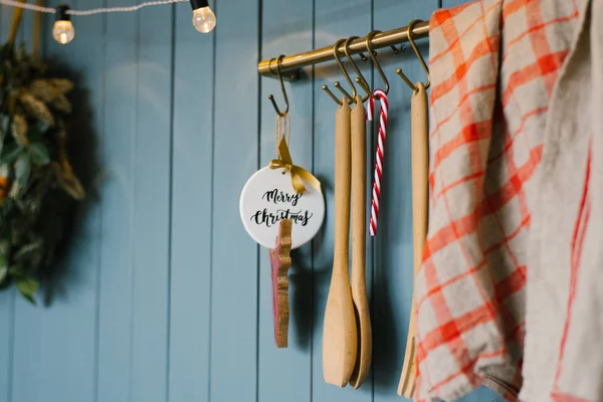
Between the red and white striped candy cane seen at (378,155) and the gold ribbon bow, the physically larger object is the red and white striped candy cane.
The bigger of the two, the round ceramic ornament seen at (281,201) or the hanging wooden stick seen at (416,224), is the hanging wooden stick.
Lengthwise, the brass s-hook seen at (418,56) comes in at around 6.2 centimetres.
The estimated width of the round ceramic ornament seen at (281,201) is 8.6 centimetres.
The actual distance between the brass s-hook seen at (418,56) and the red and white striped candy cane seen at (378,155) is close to 10.0 centimetres.
